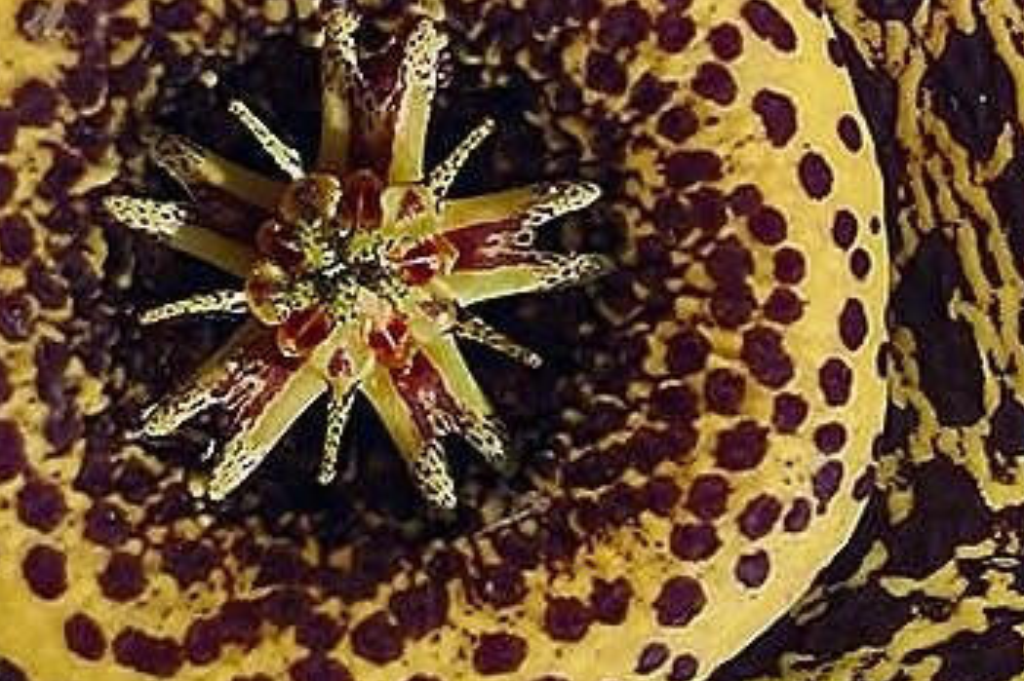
How wide is the star-shaped inner corona at <352, 270>, so I know how far to open the claw in inches?
0.5 inches
How much distance separates the camera from the flower center at <352, 273>?
(1) 9.9 inches (2) 5.3 inches (3) 18.5 inches
2
